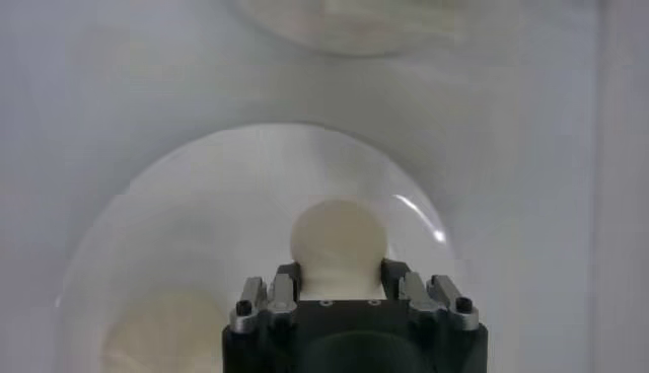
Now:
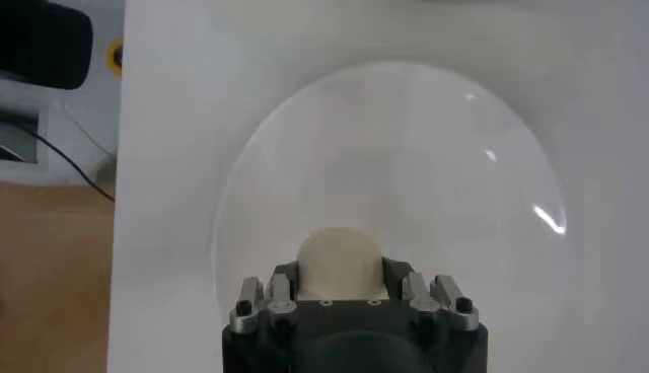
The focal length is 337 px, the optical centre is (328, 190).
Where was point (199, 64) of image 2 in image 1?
[54, 116]
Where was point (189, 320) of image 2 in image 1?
out of view
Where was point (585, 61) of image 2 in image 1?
[483, 116]
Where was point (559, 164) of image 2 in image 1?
[458, 218]
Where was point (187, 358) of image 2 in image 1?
out of view
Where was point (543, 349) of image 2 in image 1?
out of view
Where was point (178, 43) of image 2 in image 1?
[28, 91]
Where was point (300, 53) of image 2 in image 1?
[180, 105]
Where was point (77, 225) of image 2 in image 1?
out of view
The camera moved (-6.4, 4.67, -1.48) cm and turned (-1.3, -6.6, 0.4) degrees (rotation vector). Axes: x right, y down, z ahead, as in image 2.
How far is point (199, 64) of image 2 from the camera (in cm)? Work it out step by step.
Same point in image 1: (54, 116)
Lens distortion: small
Without the rotation = (54, 116) rotated by (1.3, 6.6, -0.4) degrees = (112, 116)
Disparity in x = 112 − 199 = -87 px
Pixels from centre = 112 − 328 = -216 px
Depth = (focal length × move right − pixels from centre × move ahead) ÷ disparity = (337 × (-6.4) − (-216) × (-1.48)) ÷ (-87) = (-2156.8 − 319.68) ÷ (-87) = -2476.48 ÷ (-87) = 28.5 cm
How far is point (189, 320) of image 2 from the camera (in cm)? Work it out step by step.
Same point in image 1: out of view, so can't triangulate
Estimated depth ≈ 27.8 cm
